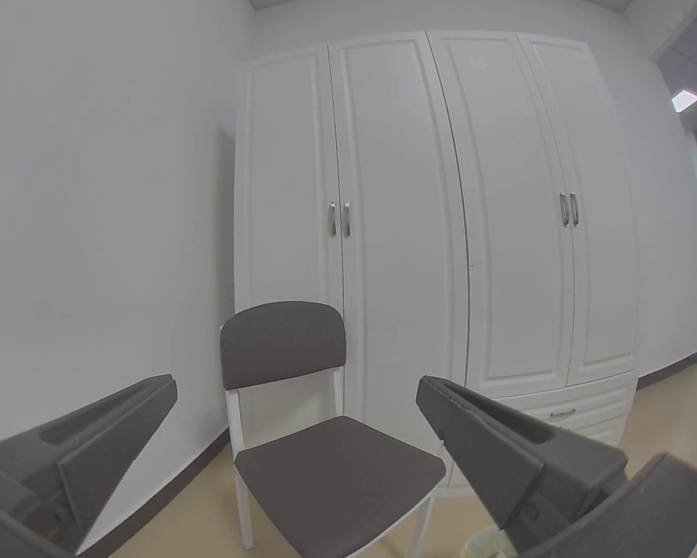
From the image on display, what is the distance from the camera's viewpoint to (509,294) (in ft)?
2.702

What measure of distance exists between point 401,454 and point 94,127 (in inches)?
47.09

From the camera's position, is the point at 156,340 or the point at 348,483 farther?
the point at 156,340

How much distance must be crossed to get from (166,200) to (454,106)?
3.568 ft

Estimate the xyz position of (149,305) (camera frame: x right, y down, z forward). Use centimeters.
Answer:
(-64.8, 10.3, 72.9)

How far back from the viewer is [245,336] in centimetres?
61.1

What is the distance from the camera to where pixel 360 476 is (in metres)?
0.524

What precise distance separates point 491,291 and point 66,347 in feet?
3.979

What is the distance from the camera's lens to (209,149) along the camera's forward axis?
3.439 feet

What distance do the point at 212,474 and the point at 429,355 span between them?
3.363ft

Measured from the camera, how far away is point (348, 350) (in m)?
0.882

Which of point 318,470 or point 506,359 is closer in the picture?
point 318,470

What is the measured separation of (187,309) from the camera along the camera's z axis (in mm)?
924

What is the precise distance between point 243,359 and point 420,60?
114.9 centimetres

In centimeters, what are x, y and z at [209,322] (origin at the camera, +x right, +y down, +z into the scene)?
(-60.5, 20.4, 107.7)

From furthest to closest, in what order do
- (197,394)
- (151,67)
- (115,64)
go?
(197,394)
(151,67)
(115,64)

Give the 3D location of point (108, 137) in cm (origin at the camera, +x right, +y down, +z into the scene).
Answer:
(-68.7, -40.6, 50.9)

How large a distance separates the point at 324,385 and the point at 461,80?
3.864 feet

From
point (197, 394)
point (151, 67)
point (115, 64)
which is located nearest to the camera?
point (115, 64)

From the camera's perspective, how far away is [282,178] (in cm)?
87.5

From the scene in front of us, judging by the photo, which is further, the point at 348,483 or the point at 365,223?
the point at 365,223

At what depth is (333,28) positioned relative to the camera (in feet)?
4.423

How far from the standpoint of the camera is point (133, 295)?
659mm
